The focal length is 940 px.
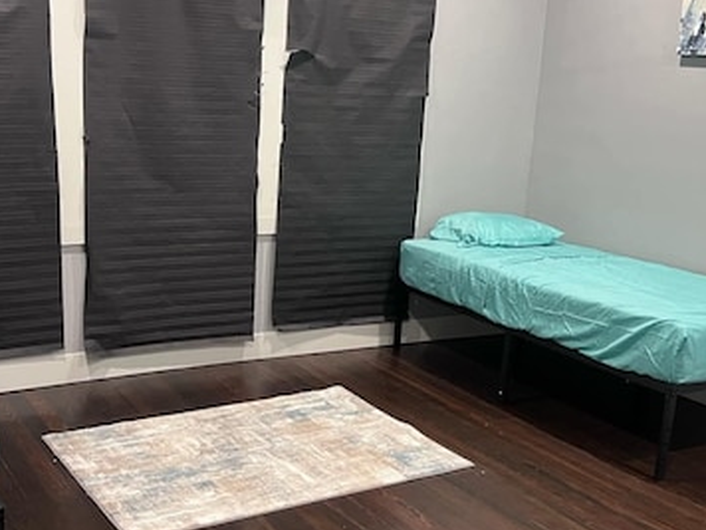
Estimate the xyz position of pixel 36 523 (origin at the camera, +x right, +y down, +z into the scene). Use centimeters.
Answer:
(-98, 80, 283)

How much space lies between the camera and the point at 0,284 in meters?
3.79

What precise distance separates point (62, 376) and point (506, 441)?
1928 millimetres

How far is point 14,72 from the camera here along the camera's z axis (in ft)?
12.0

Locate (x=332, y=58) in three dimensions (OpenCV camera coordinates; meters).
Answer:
(-0.10, -0.97, 4.43)

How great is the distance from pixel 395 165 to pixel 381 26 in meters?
0.67

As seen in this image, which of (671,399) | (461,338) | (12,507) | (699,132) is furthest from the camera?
(461,338)

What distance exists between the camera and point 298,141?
14.5ft

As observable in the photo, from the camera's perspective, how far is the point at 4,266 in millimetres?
3782

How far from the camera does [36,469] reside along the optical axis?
126 inches

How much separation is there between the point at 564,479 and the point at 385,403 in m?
0.91

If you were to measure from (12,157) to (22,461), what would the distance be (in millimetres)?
1232

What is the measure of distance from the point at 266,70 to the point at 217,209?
0.67 m

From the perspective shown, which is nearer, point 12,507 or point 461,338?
point 12,507

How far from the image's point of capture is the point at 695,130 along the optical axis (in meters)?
4.32

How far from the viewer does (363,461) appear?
3444 millimetres

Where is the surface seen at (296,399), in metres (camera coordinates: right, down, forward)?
(-0.25, 0.58, 4.03)

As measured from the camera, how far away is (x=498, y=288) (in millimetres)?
4116

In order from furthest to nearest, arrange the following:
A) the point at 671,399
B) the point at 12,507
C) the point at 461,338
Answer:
the point at 461,338 → the point at 671,399 → the point at 12,507

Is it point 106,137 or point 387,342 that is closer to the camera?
point 106,137

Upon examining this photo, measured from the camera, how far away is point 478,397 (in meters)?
4.24

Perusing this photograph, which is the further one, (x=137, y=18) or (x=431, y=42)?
(x=431, y=42)

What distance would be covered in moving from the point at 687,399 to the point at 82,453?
2719 mm
